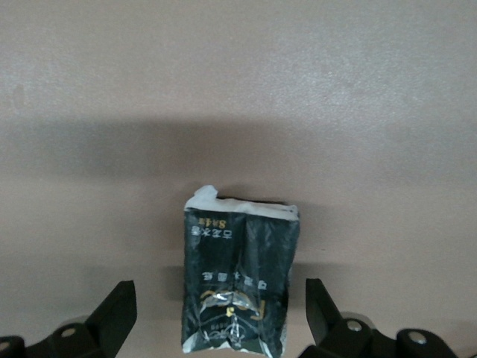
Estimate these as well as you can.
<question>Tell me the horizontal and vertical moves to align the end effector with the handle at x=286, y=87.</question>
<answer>not visible</answer>
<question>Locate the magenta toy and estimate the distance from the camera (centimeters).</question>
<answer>not in frame</answer>
